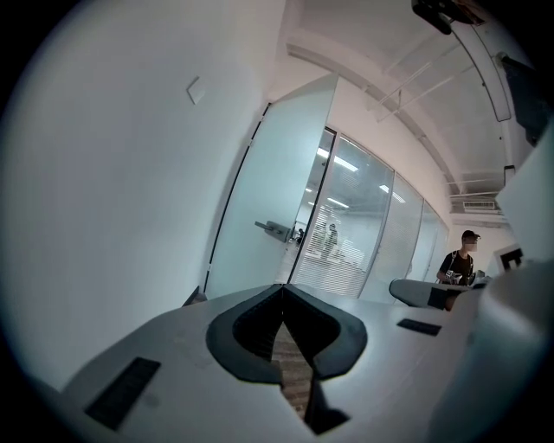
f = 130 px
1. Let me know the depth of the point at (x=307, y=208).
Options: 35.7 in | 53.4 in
53.4 in
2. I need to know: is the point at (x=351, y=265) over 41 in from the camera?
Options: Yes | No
Yes
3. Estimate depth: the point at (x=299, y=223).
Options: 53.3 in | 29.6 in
53.3 in
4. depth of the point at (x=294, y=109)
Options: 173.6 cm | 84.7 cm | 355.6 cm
84.7 cm
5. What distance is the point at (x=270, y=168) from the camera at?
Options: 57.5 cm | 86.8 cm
86.8 cm
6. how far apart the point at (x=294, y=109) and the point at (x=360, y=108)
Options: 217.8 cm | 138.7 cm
138.7 cm
